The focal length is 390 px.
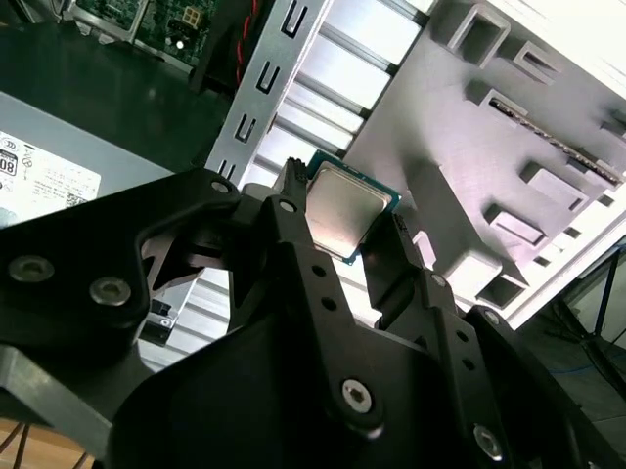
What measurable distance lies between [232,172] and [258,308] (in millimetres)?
87

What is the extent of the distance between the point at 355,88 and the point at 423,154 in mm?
81

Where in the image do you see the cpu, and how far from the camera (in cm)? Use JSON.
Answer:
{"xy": [342, 200], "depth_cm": 14.6}

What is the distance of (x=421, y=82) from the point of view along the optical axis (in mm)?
301

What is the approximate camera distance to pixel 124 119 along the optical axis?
0.654ft

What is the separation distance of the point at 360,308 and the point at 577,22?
315 mm

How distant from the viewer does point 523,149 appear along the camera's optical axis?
0.325 meters

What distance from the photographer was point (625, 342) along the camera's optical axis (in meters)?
1.421

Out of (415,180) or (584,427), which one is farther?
(415,180)

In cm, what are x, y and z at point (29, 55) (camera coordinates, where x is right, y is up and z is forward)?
(-14.9, 9.4, 20.2)

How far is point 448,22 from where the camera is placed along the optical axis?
26.4cm

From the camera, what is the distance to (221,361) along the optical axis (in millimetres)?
65

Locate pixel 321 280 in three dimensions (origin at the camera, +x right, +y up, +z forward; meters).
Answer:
(0.002, -0.011, 0.085)

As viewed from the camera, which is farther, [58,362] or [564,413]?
[564,413]

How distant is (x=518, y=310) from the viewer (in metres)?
0.429

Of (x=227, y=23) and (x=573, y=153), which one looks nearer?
(x=227, y=23)

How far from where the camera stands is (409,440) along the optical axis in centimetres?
6.7

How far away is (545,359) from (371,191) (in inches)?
75.03
